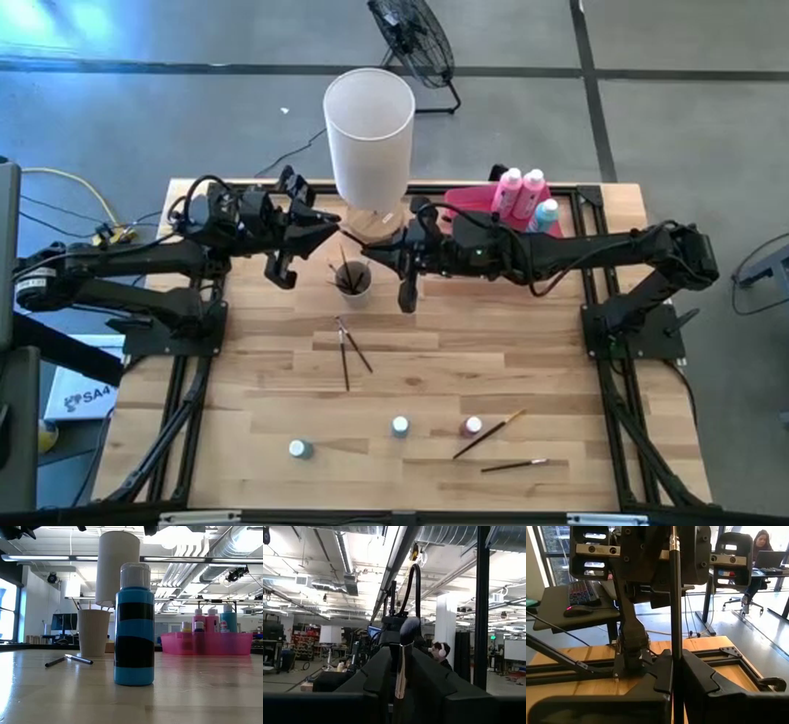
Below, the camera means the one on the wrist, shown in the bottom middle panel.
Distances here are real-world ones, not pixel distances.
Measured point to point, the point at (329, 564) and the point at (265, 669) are 11 feet apart.
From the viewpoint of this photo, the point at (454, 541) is 7 feet away.
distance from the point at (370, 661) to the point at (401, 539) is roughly 7 feet
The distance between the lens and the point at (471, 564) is 10 feet.
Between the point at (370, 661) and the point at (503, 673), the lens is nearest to the point at (370, 661).
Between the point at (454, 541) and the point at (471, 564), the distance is 4 feet.
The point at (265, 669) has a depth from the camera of 15 feet.
